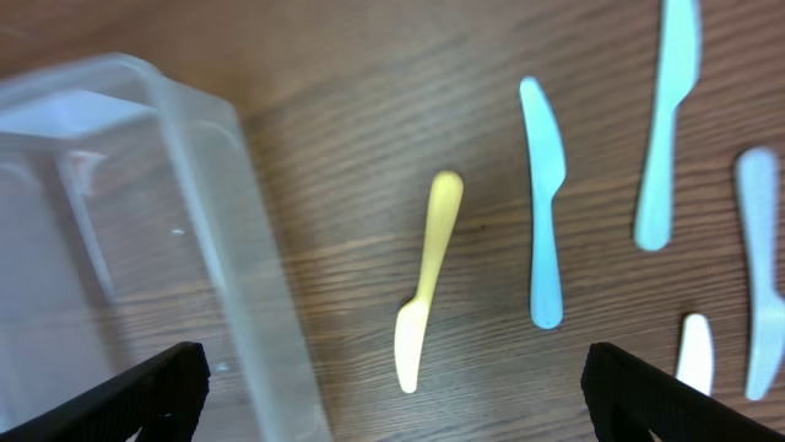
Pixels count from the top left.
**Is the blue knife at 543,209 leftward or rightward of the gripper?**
right

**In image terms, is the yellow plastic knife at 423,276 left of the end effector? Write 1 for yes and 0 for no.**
0

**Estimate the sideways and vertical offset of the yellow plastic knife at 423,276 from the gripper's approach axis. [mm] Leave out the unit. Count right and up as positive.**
25, -91

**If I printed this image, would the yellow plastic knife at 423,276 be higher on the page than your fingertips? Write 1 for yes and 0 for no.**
1

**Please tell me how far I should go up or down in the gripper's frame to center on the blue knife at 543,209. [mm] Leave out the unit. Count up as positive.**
-37

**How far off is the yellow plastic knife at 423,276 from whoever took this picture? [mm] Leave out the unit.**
297

